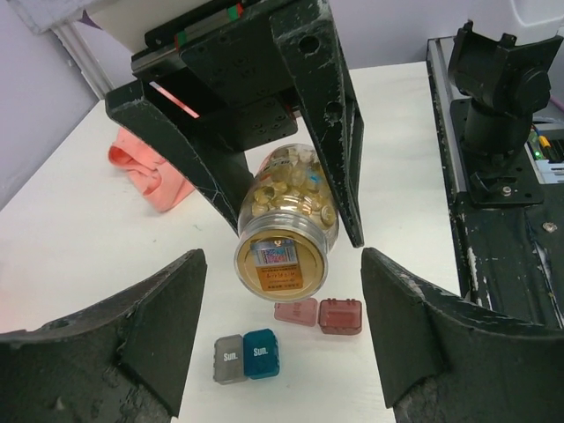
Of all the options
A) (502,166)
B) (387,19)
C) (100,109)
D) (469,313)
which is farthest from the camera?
(100,109)

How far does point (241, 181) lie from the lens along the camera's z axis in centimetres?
20.4

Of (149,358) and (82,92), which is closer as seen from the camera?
(149,358)

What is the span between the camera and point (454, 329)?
6.6cm

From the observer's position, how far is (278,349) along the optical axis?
310 millimetres

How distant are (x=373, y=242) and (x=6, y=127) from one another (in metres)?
0.695

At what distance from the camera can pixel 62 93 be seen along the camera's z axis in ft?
2.433

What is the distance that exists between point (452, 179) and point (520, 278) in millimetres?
139

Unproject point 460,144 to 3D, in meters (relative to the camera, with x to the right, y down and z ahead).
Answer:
(0.216, -0.082, 0.427)

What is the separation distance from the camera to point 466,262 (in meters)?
0.340

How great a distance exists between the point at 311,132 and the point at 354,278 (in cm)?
23.3

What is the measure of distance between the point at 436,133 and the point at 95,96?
77.6 cm

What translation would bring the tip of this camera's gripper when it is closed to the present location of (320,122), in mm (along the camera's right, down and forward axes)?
(17, -58, 2)

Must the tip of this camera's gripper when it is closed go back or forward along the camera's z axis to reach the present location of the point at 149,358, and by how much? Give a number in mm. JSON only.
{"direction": "back", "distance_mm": 66}

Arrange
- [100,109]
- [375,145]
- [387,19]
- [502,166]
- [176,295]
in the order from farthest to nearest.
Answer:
1. [100,109]
2. [387,19]
3. [375,145]
4. [502,166]
5. [176,295]

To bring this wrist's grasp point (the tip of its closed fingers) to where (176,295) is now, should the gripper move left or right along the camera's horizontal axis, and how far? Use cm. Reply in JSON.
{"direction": "left", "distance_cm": 3.1}

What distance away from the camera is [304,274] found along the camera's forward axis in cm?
14.4

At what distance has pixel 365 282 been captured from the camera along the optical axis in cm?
13.3

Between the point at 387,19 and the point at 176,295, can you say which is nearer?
the point at 176,295

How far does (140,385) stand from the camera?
0.078 m

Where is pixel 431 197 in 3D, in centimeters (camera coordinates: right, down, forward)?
(16.7, -1.5, 39.9)

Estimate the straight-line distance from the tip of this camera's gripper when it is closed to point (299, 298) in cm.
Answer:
2.1

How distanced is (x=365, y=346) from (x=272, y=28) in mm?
275

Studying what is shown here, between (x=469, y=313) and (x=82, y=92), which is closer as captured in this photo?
(x=469, y=313)

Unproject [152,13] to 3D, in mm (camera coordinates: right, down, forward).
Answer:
(-52, -75, 130)

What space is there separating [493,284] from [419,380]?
0.286m

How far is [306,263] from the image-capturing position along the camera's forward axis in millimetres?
141
